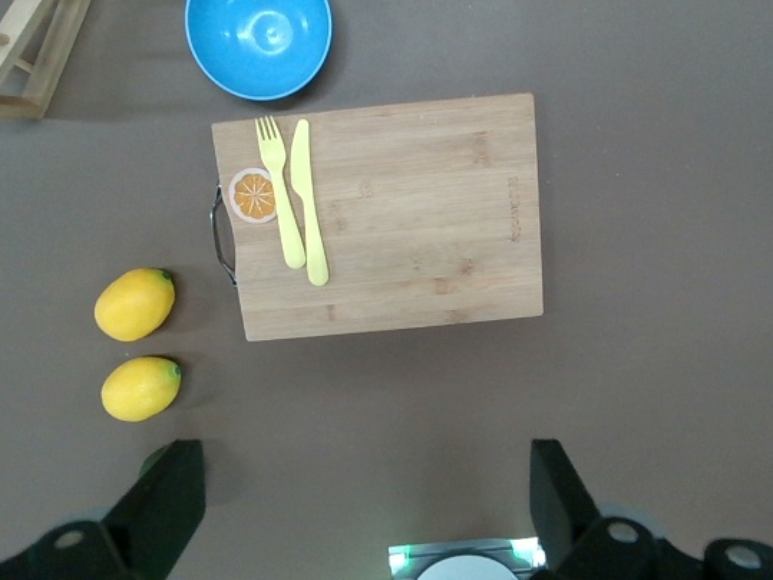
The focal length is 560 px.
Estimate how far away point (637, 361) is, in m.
0.634
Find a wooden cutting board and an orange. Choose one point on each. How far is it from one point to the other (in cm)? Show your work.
Wooden cutting board: at (429, 184), depth ≈ 57.8 cm
Orange: at (250, 185), depth ≈ 57.3 cm
Gap across the image ≈ 18.5 cm
Depth gap = 57.8 - 57.3 = 0.5 cm
Distance = √(gap across the image² + depth gap²) = √(18.5² + 0.5²) = 18.5 cm
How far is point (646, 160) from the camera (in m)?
0.590
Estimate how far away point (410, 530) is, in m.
0.676
